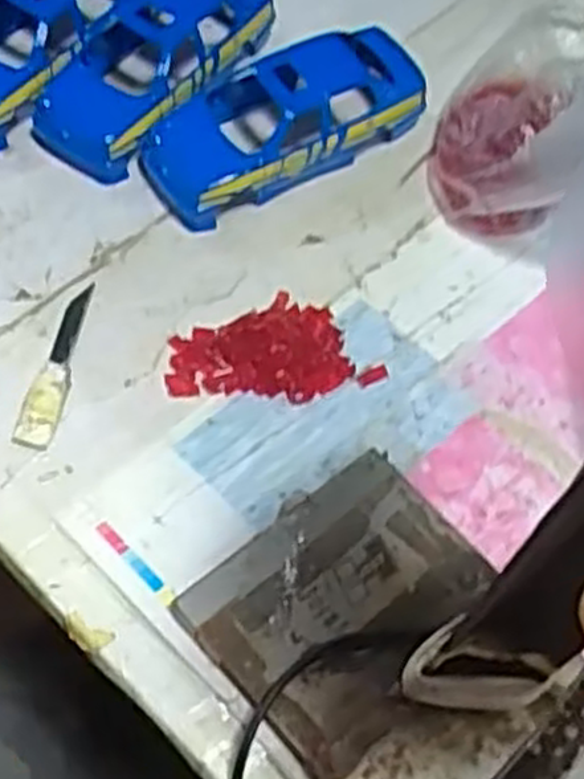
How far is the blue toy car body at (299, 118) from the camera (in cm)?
42.7
